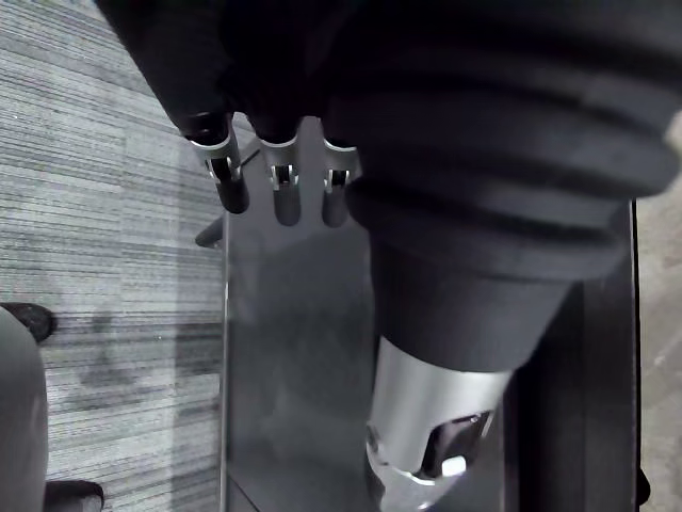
Query: Which is further into the scene, the point at [564, 340] or the point at [160, 447]?
Result: The point at [160, 447].
Query: Of the point at [590, 479] and the point at [366, 277], which has the smaller depth?
Result: The point at [590, 479].
Query: How far is the point at [113, 283] from where the picture was taken in centimeters? A rough figure will do.
Result: 51 cm.
Query: Less than 100 cm between the lens and the point at [116, 411]? Answer yes or no.
Result: Yes.
Query: How far away from the viewer does the point at [361, 205] sit in centimeters? A rough figure will do.
Result: 6 cm.
Query: distance from the point at [366, 277] to the point at [361, 205] in centimeters? A rough figure will do.
Result: 14 cm.
